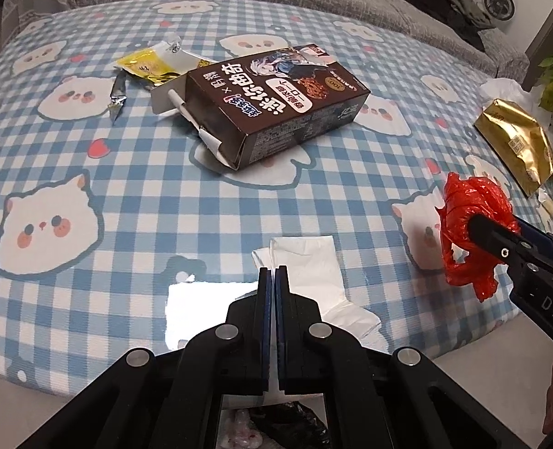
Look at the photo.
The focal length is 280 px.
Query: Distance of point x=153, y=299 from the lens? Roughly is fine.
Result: 6 inches
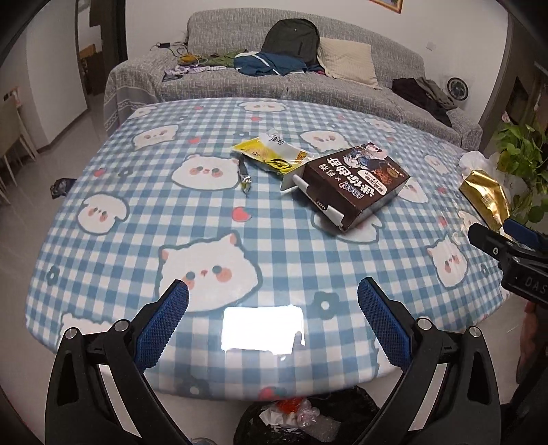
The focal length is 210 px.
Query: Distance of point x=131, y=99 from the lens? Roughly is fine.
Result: 28 inches
